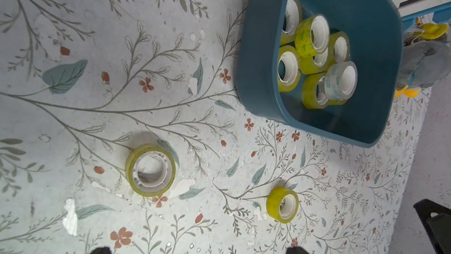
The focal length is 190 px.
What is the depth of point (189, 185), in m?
0.213
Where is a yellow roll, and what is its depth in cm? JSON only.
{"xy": [283, 202], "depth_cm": 28.4}
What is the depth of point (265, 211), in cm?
28.3
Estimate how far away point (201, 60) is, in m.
0.200
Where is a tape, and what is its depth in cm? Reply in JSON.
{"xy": [149, 163], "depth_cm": 18.6}
